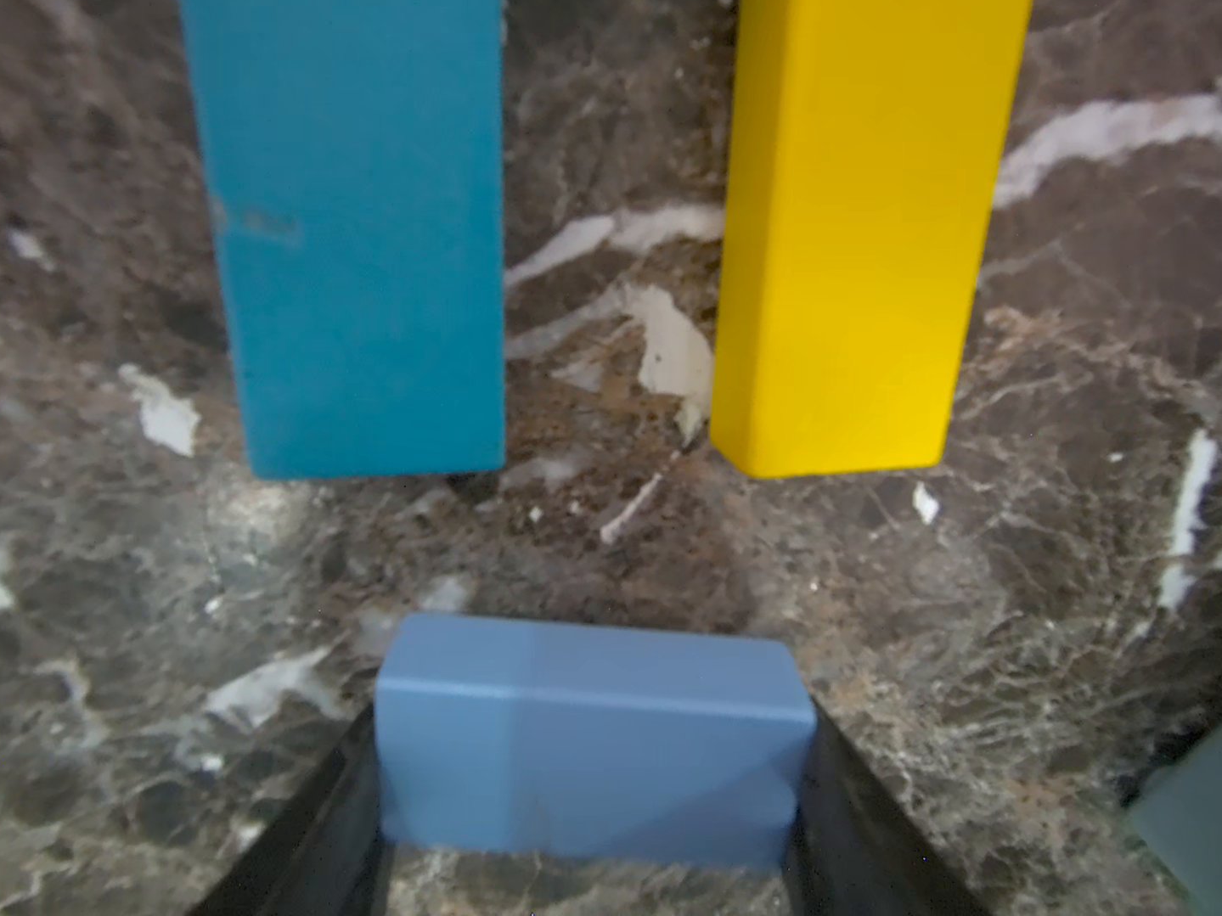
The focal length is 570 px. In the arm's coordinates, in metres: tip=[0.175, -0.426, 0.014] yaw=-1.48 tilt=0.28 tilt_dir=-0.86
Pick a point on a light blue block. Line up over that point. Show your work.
Light blue block: at (584, 727)
Spot straight below the gripper: (587, 727)
Offset right in the picture ≈ -0.003 m
Offset up in the picture ≈ 0.013 m
Picture right, in the arm's axes = (cos(yaw), sin(yaw)) = (cos(-1.48), sin(-1.48)) = (0.091, -0.996)
Picture up, in the arm's axes = (-sin(yaw), cos(yaw)) = (0.996, 0.091)
Move = offset right × picture right + offset up × picture up = -0.003 × (0.091, -0.996) + 0.013 × (0.996, 0.091) = (0.013, 0.004) m
Goal = tip + move = (0.175, -0.426) + (0.013, 0.004) = (0.188, -0.422) m
Distance to move = √(0.013² + 0.004²) = 0.014 m
Already lined up (within 0.02 m)? 0.014 < 0.02, so yes
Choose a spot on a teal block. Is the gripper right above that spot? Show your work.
Teal block: at (355, 188)
Spot straight below the gripper: (587, 727)
Offset right in the picture ≈ -0.026 m
Offset up in the picture ≈ 0.080 m
Picture right, in the arm's axes = (cos(yaw), sin(yaw)) = (cos(-1.48), sin(-1.48)) = (0.091, -0.996)
Picture up, in the arm's axes = (-sin(yaw), cos(yaw)) = (0.996, 0.091)
Move = offset right × picture right + offset up × picture up = -0.026 × (0.091, -0.996) + 0.080 × (0.996, 0.091) = (0.077, 0.033) m
Goal = tip + move = (0.175, -0.426) + (0.077, 0.033) = (0.252, -0.393) m
Distance to move = √(0.077² + 0.033²) = 0.084 m
Lined up (within 0.02 m)? 0.084 ≥ 0.02, so no
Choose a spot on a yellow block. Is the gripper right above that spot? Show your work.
Yellow block: at (864, 196)
Spot straight below the gripper: (587, 727)
Offset right in the picture ≈ 0.033 m
Offset up in the picture ≈ 0.078 m
Picture right, in the arm's axes = (cos(yaw), sin(yaw)) = (cos(-1.48), sin(-1.48)) = (0.091, -0.996)
Picture up, in the arm's axes = (-sin(yaw), cos(yaw)) = (0.996, 0.091)
Move = offset right × picture right + offset up × picture up = 0.033 × (0.091, -0.996) + 0.078 × (0.996, 0.091) = (0.081, -0.026) m
Goal = tip + move = (0.175, -0.426) + (0.081, -0.026) = (0.256, -0.452) m
Distance to move = √(0.081² + (-0.026)²) = 0.085 m
Lined up (within 0.02 m)? 0.085 ≥ 0.02, so no
